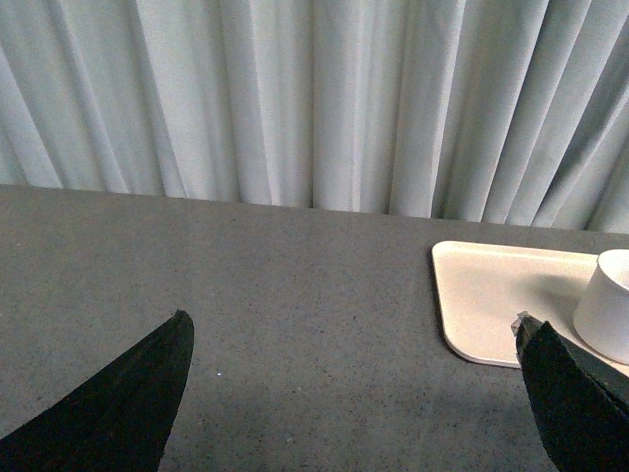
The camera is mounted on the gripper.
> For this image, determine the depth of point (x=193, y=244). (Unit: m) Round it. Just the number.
0.59
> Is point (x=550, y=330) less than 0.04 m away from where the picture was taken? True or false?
False
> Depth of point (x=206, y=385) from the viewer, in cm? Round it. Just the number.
37
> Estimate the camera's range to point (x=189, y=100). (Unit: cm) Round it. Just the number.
63
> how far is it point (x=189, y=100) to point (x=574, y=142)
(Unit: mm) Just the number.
583
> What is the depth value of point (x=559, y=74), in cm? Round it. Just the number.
51
